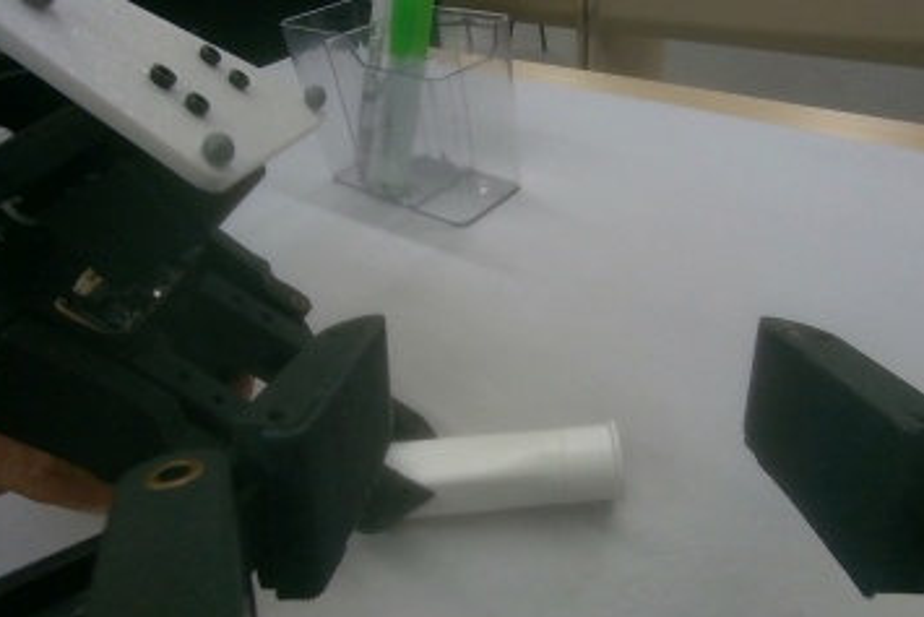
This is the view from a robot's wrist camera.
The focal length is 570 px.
Q: Can I get the width of the white cylindrical marker?
A: 0.024 m
Q: Can you estimate how long the white cylindrical marker is?
A: 0.068 m
